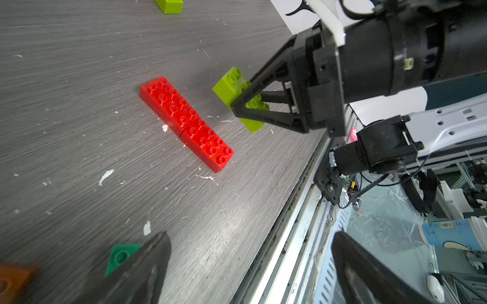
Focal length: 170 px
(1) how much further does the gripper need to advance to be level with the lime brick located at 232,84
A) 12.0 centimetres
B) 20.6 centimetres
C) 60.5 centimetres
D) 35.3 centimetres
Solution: A
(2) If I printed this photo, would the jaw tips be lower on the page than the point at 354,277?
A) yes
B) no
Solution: B
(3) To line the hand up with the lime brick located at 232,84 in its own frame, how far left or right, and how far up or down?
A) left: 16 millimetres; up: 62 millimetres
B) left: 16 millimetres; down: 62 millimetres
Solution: A
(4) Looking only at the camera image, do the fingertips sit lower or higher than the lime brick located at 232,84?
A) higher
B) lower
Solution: B
